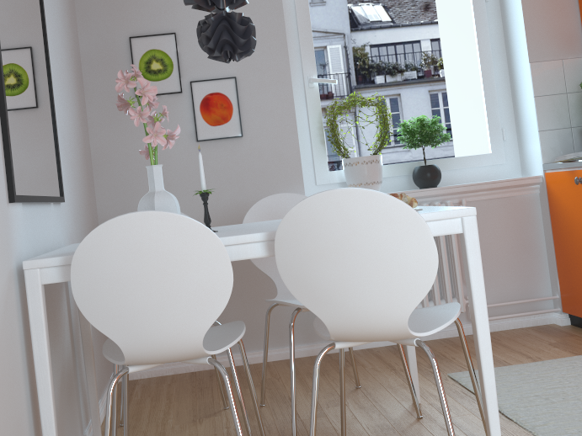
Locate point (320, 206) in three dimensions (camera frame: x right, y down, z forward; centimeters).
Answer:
(8, -3, 194)

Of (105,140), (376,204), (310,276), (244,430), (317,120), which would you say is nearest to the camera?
(376,204)

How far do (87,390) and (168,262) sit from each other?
128cm

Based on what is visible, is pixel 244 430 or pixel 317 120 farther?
pixel 317 120

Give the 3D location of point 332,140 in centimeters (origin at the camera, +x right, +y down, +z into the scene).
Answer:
(23, -44, 418)

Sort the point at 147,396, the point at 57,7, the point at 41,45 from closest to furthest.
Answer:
the point at 41,45 → the point at 57,7 → the point at 147,396

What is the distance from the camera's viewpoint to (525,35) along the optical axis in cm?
405

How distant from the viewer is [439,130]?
3998 millimetres

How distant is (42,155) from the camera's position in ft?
8.21

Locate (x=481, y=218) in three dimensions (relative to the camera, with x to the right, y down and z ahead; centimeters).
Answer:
(103, 0, 412)

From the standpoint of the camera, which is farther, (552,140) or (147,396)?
(552,140)

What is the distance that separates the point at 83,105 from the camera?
3.75m

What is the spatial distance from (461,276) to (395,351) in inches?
20.5

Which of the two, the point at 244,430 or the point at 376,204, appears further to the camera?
the point at 244,430

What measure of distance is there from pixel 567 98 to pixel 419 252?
8.36ft

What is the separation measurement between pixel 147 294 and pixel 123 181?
1989 millimetres

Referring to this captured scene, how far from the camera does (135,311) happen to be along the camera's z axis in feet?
6.55

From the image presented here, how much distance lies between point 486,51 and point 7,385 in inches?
131

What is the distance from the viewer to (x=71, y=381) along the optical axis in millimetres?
2670

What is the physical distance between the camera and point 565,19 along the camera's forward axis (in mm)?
4074

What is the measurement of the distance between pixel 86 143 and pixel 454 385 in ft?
6.82

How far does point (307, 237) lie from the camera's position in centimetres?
198

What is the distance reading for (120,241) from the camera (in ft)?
6.32
